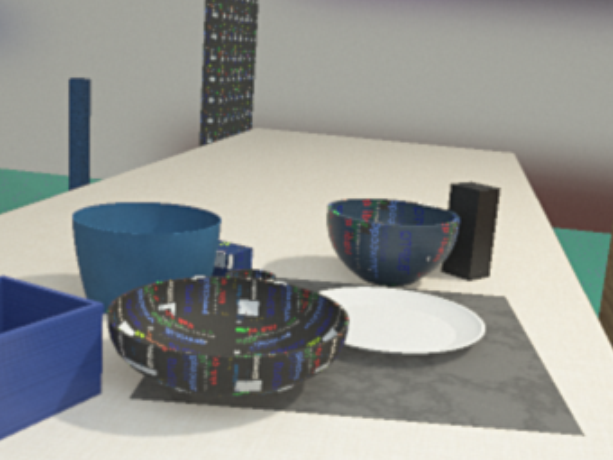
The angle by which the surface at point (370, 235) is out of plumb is 5 deg.
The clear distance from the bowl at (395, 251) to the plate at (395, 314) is 2.7 centimetres.
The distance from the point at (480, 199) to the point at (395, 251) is 13.8 centimetres.
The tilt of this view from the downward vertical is 77 deg.
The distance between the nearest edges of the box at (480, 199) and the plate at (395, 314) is 12.4 centimetres.
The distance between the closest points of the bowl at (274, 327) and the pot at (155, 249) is 3.9 centimetres.
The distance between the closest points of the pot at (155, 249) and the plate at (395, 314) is 8.6 centimetres.
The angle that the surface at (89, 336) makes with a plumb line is 0 deg.
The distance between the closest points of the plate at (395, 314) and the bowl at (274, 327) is 1.9 centimetres.
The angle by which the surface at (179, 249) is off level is 85 deg.
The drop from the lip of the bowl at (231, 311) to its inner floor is 5.0 centimetres.
